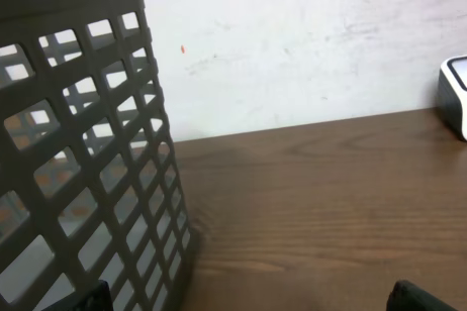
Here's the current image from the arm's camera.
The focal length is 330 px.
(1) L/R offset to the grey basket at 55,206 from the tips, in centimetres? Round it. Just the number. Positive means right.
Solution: -8
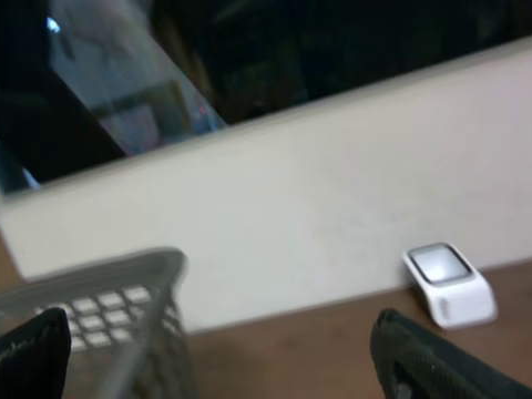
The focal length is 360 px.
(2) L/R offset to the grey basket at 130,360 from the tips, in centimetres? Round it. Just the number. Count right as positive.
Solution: -6
